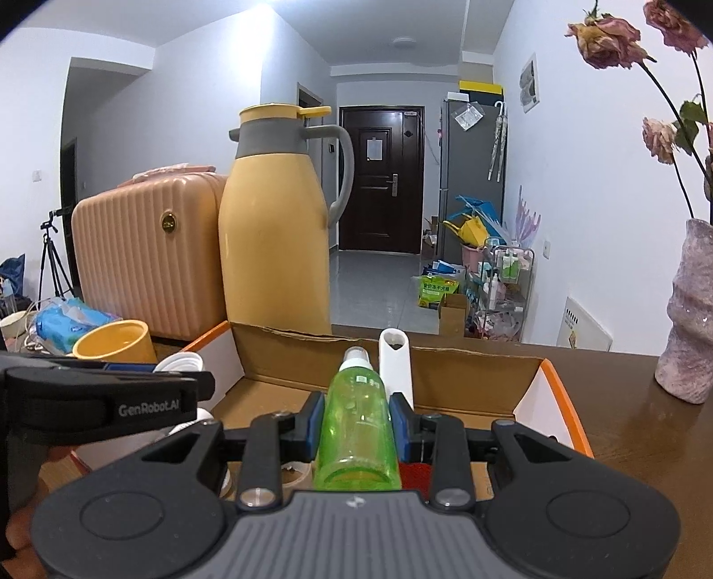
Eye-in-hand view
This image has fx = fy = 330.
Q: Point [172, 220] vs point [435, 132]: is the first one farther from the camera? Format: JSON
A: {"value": false}
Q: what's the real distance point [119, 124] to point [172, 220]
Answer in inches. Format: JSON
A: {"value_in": 145.6}
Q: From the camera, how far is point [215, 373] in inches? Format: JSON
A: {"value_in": 12.2}
